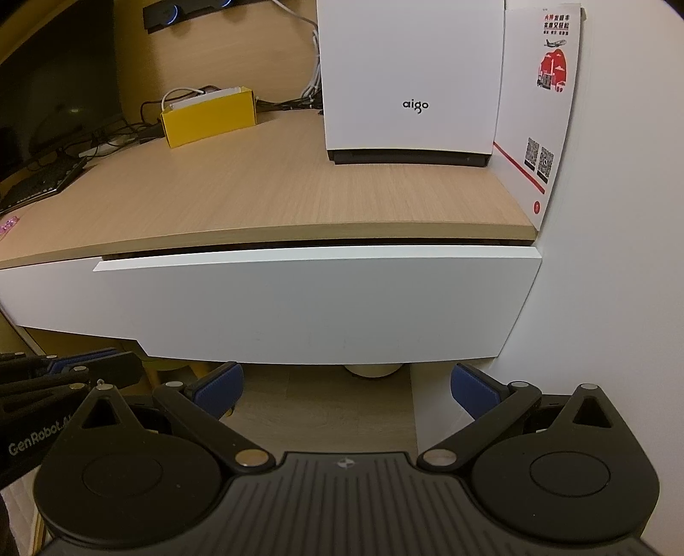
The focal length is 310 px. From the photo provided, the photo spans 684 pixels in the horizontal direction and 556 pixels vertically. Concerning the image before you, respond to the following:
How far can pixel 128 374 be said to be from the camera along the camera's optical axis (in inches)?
6.32

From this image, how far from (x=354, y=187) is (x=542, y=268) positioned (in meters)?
0.198

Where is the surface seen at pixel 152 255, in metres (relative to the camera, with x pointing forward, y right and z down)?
(0.285, -0.196, -0.032)

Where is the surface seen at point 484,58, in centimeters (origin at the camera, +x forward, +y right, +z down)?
(25.6, 15.5, -24.9)

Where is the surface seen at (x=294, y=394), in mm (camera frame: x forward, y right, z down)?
(995, -158, 358)

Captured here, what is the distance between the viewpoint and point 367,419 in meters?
0.920

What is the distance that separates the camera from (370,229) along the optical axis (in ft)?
0.869

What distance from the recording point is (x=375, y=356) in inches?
13.63

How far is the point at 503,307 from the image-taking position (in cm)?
29.2

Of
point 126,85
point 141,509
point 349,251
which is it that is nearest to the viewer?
point 141,509

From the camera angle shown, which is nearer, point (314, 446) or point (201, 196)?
point (201, 196)

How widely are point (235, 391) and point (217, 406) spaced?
14 millimetres

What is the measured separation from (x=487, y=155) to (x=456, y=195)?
0.111 m

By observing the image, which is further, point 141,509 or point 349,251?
point 349,251

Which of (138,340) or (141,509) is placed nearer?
(141,509)

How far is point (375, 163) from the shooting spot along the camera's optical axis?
1.155ft

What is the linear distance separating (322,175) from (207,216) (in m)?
0.132

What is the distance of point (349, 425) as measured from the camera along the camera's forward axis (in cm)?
90.6

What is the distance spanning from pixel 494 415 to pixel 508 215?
0.246 m

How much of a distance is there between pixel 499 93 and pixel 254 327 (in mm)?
377

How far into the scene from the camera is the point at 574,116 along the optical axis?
0.541ft

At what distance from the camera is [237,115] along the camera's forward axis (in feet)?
1.734

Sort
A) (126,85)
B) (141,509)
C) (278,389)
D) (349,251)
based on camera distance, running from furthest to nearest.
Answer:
(278,389) → (126,85) → (349,251) → (141,509)
